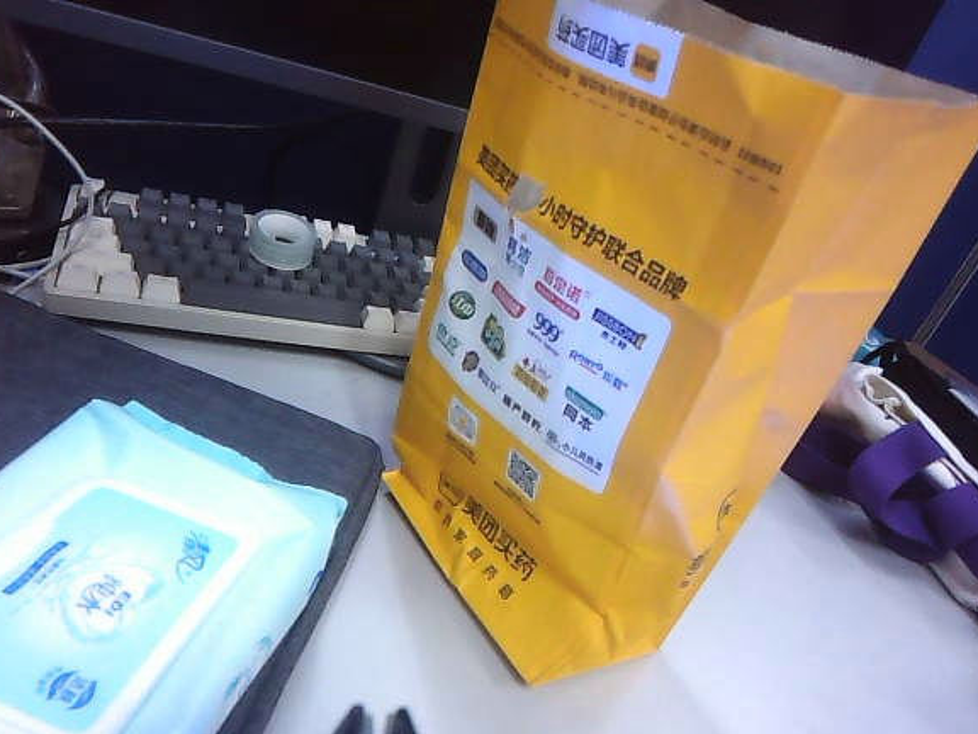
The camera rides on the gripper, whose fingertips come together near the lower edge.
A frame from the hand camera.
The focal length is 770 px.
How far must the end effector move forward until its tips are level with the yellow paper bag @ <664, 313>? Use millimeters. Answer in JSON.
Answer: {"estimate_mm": 182}
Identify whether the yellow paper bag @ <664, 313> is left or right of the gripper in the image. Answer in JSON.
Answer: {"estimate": "right"}
